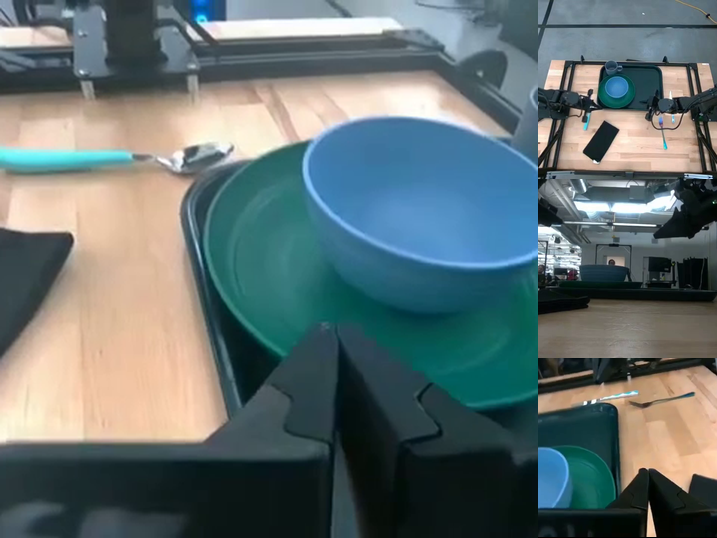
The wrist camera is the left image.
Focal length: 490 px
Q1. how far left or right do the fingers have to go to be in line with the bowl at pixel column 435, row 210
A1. My estimate is 8.9 cm to the right.

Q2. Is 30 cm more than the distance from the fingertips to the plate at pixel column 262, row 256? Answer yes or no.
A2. Yes.

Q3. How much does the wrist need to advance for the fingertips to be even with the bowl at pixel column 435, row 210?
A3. It's 23.8 cm.

